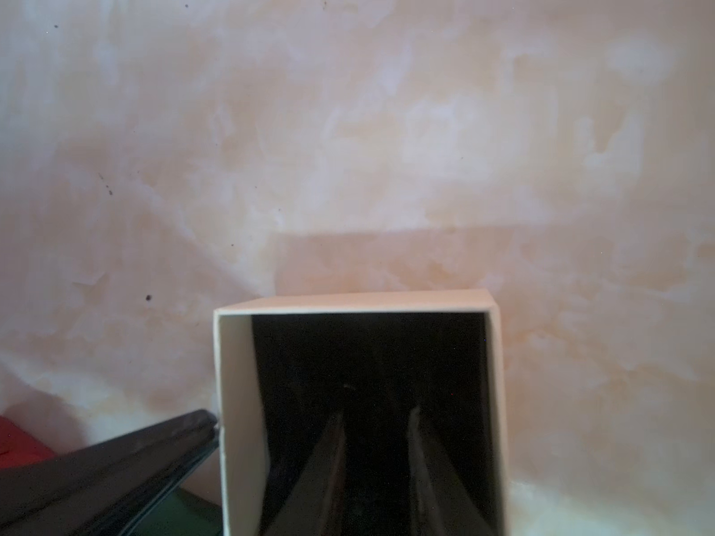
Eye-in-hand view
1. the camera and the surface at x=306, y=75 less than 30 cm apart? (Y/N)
Y
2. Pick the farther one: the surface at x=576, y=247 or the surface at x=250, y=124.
The surface at x=250, y=124
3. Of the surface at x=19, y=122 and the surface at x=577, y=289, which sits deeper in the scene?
The surface at x=19, y=122
